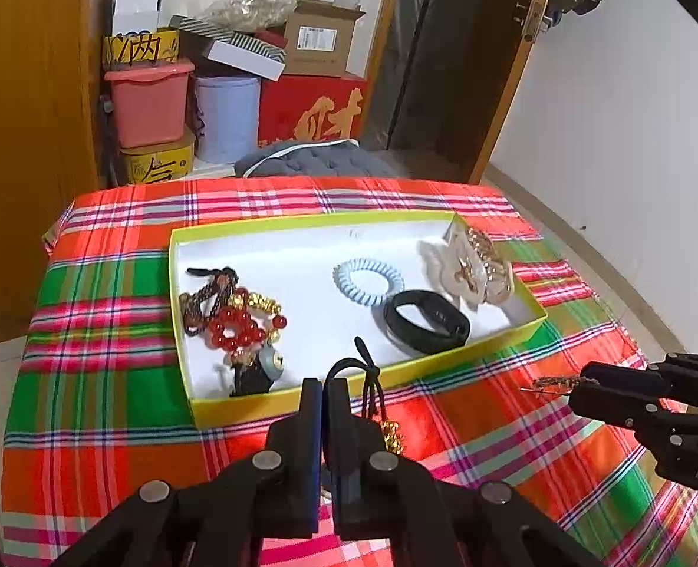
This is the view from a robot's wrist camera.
[INFO] camera range to the yellow-rimmed white tray seen at (529, 302): 29.3 cm
[INFO] the spot at (318, 85) depth estimate: 103.1 cm
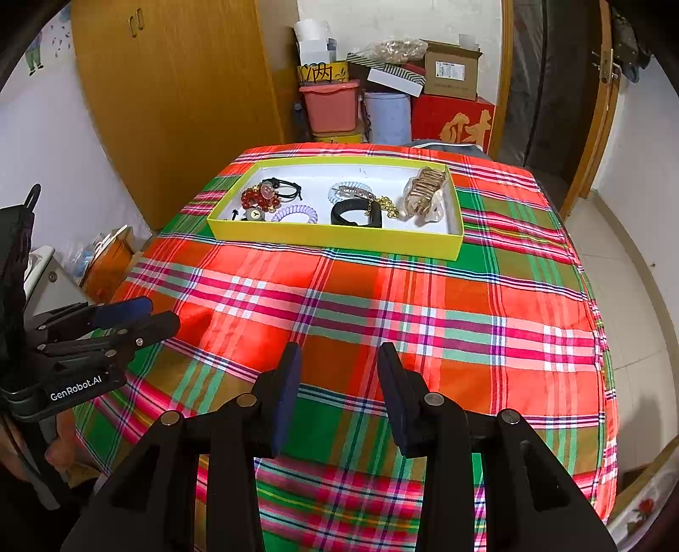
[INFO] camera range to the red box seen at (454, 121): 90.6 cm
[INFO] the spot at (243, 370) depth estimate: 19.3 cm
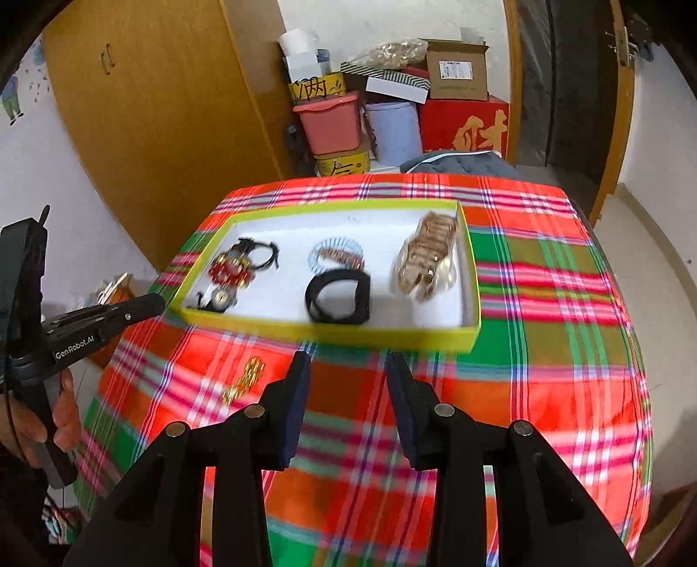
[INFO] camera range to the spot at (125, 237): 87.9 cm
[INFO] the spot at (309, 184) depth estimate: 38.6 cm
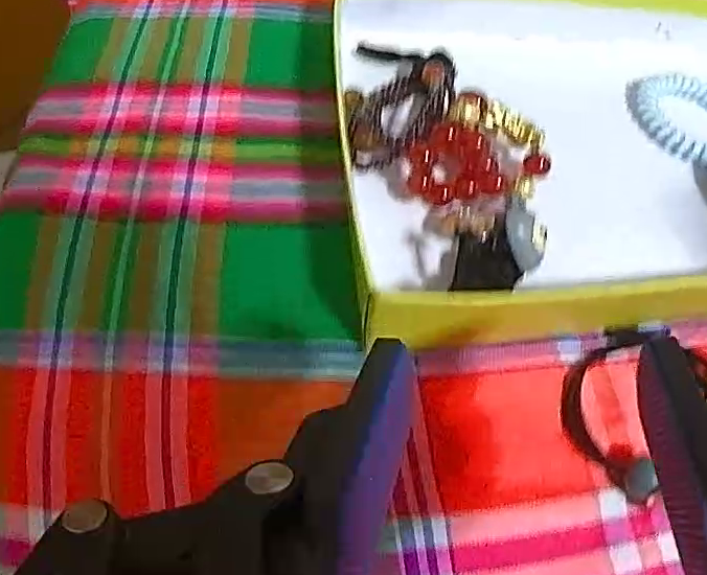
[INFO] camera range to the spot at (614, 297): 16.8 cm
[INFO] the small watch seen at (507, 240) depth estimate: 18.4 cm
